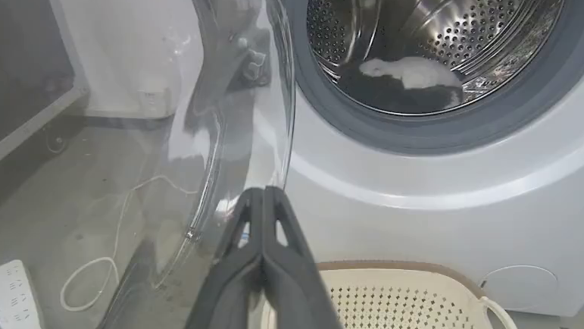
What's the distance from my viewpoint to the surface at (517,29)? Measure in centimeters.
approximately 66.1 cm

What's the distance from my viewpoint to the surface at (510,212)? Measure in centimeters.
approximately 51.1 cm

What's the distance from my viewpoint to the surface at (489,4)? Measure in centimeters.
approximately 67.3 cm

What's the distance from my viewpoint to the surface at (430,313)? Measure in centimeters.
approximately 58.6 cm

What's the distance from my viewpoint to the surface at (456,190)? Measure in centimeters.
approximately 52.3 cm

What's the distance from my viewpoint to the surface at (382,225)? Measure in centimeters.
approximately 56.2 cm

